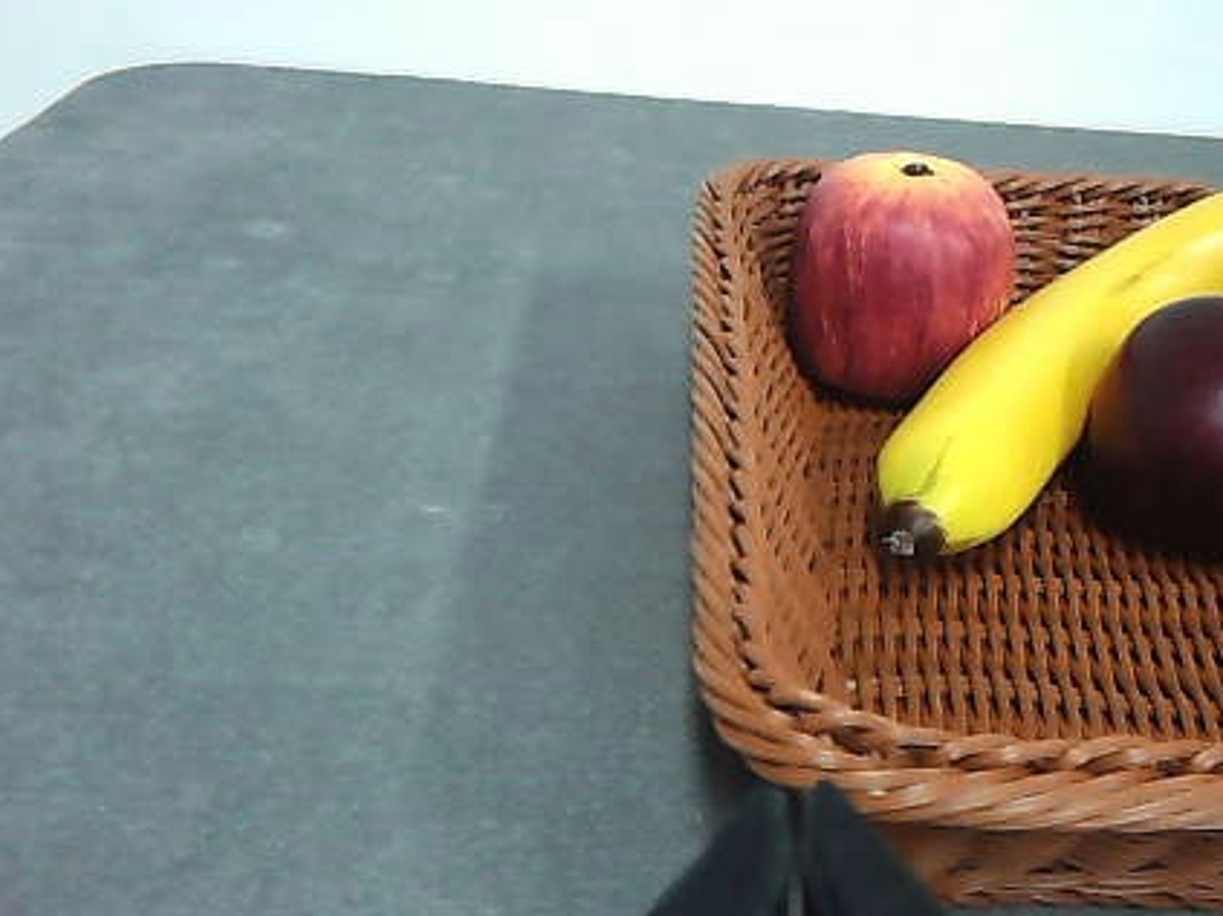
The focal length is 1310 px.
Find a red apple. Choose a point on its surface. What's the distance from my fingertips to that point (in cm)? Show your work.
Where the fingertips would meet: pixel (807, 822), depth: about 12.3 cm
Red apple: pixel (900, 270), depth: about 38.0 cm
Ahead = object depth - fingertip depth = 38.0 - 12.3 = 25.7 cm
Right of the fingertips: about 2.9 cm
Down from the fingertips: about -9.8 cm
Straight-line distance = sqrt(ahead^2 + right^2 + down^2) = sqrt(25.7^2 + 2.9^2 + (-9.8)^2) = 27.7 cm
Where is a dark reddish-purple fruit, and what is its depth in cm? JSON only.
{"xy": [1215, 420], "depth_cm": 32.9}
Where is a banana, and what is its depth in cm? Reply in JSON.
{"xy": [1094, 333], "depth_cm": 37.2}
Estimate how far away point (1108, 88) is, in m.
0.71
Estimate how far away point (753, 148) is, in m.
0.65
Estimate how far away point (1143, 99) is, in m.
0.72
